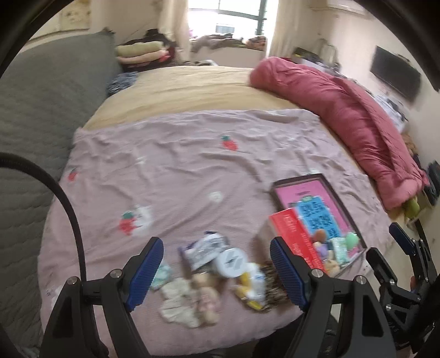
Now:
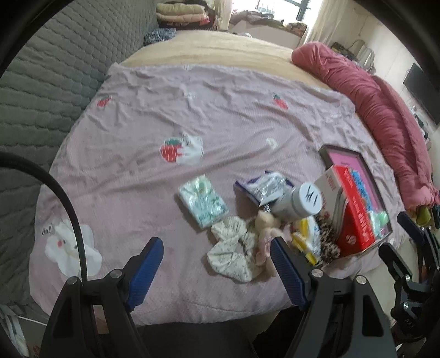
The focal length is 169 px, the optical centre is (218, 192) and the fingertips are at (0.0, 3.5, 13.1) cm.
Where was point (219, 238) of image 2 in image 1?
[166, 296]
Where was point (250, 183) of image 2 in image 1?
[189, 248]
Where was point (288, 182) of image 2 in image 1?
[226, 240]
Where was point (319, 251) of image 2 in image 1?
[264, 297]
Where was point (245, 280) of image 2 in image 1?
[193, 326]
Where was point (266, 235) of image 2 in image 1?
[202, 293]
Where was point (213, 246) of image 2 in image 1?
[163, 303]
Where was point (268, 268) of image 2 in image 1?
[206, 318]
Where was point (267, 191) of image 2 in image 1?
[201, 255]
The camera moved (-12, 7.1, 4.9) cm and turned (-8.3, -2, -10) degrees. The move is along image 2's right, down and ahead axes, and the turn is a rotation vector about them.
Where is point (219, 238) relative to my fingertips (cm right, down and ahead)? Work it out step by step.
Match in image 1: (166, 296)
Lens distortion: too large to triangulate
Depth ≈ 24.8 cm
Right of the camera ≈ 0.2 cm
Down from the camera ≈ 6.9 cm
From the fingertips = (right, down, depth) − fingertips = (0.2, 6.9, 24.8) − (0.0, 3.5, 13.1) = (0.2, 3.4, 11.7) cm
If I closed now, would that point be between the fingertips? no
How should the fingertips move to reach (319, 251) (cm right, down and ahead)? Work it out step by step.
Match in image 1: (264, 297)
Lens distortion: too large to triangulate
Depth ≈ 25.6 cm
Right of the camera ≈ 18.7 cm
Down from the camera ≈ 10.9 cm
From the fingertips = (right, down, depth) − fingertips = (18.7, 10.9, 25.6) − (0.0, 3.5, 13.1) = (18.7, 7.4, 12.5) cm
If I closed now, would that point be between the fingertips? no
